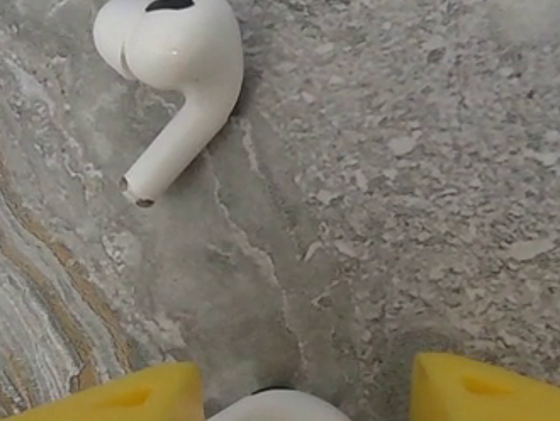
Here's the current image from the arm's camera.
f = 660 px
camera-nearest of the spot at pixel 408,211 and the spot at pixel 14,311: spot at pixel 408,211
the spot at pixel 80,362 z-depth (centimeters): 11.7
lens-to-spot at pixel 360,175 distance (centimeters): 9.8
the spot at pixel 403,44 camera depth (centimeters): 9.3
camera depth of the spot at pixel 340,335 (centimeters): 10.3
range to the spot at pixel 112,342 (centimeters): 11.4
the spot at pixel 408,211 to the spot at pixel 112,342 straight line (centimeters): 5.4
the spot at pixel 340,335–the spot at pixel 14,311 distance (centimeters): 5.8
